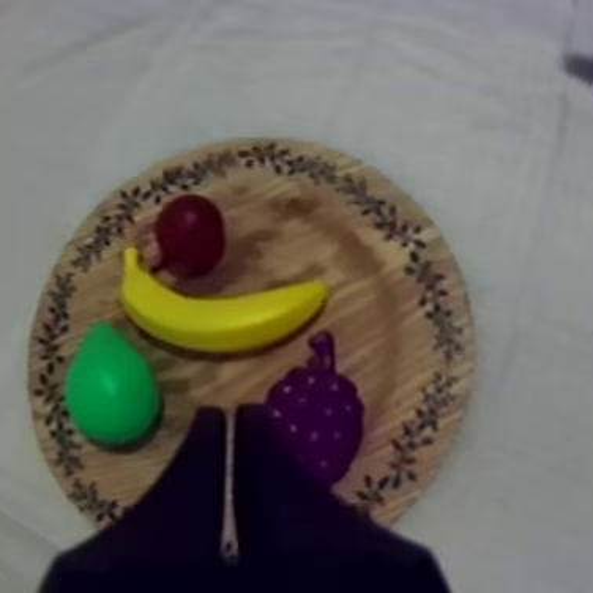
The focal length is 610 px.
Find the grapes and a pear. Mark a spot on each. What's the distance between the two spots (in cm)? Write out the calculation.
Grapes: at (316, 420), depth ≈ 34.8 cm
Pear: at (111, 387), depth ≈ 38.7 cm
Gap across the image ≈ 12.6 cm
Depth gap = 38.7 − 34.8 = 3.9 cm
Total distance = √(gap across the image² + depth gap²) = √(12.6² + 3.9²) = 13.2 cm
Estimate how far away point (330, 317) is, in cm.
42.4
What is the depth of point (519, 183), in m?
0.416
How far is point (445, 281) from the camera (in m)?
0.398
